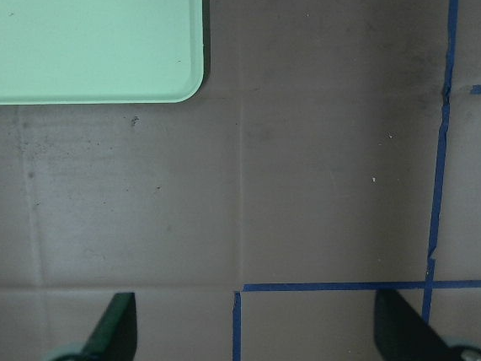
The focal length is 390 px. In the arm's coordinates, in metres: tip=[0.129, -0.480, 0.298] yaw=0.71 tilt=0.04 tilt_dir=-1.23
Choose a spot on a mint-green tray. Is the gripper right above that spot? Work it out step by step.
Mint-green tray: pixel (52, 29)
Where the gripper would land: (238, 176)
Error right in the image: about -0.200 m
Error up in the image: about 0.166 m
Image right, in the arm's axes = (cos(yaw), sin(yaw)) = (cos(0.71), sin(0.71)) = (0.758, 0.652)
Image up, in the arm's axes = (-sin(yaw), cos(yaw)) = (-0.652, 0.758)
Move = error right * image right + error up * image up = -0.200 * (0.758, 0.652) + 0.166 * (-0.652, 0.758) = (-0.260, -0.005) m
Goal = tip + move = (0.129, -0.480) + (-0.260, -0.005) = (-0.131, -0.485) m
Distance to move = sqrt((-0.260)^2 + (-0.005)^2) = 0.260 m
Lined up (within 0.02 m)? 0.260 >= 0.02, so no
